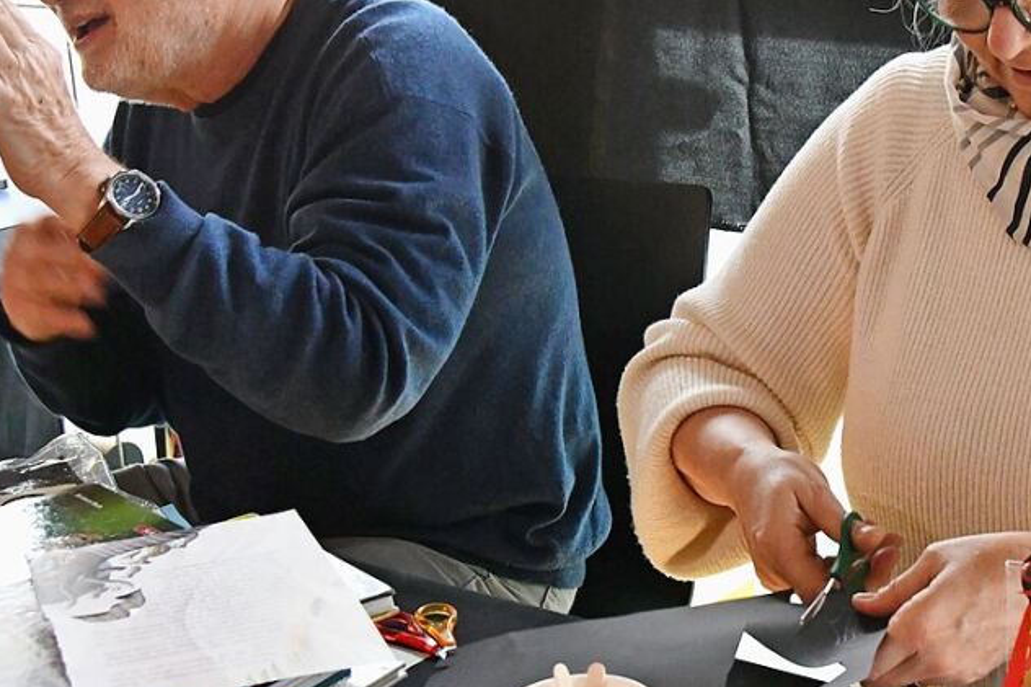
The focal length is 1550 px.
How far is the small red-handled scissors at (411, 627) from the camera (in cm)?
113.1
